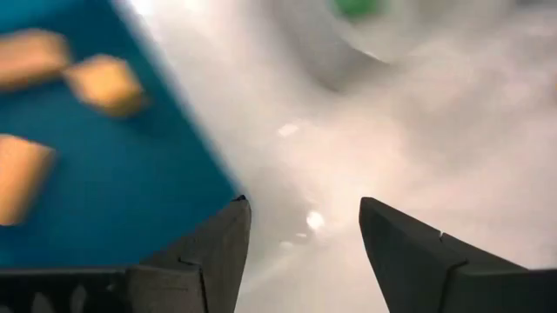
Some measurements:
the tan block located at (103, 83) relative offset (hand frame): 5.8 inches left, 1.5 inches up, 4.9 inches forward
end effector advance needed to reach the teal bin located at (137, 185): 5.0 inches
offset to the orange block located at (33, 50), gripper frame: 8.7 inches left, 2.4 inches up, 6.2 inches forward
the teal bin located at (137, 185) side-to-side offset relative to the gripper: 5.4 inches left
